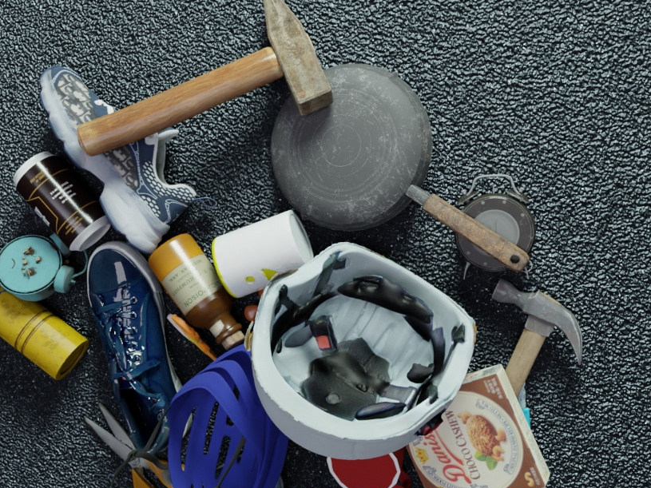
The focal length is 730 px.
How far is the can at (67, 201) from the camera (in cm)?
98.3
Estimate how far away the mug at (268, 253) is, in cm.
91.8
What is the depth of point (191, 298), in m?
0.911
